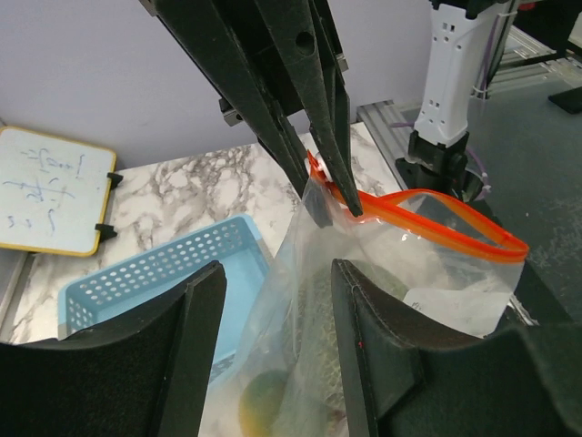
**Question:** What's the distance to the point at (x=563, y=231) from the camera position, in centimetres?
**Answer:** 58.8 cm

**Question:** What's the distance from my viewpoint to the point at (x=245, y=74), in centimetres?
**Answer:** 15.3 cm

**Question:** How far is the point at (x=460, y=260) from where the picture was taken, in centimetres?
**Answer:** 22.0 cm

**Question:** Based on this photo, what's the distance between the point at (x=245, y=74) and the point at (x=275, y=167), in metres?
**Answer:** 0.608 m

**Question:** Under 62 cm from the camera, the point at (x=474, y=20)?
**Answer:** yes

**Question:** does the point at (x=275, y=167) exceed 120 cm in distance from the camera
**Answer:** no

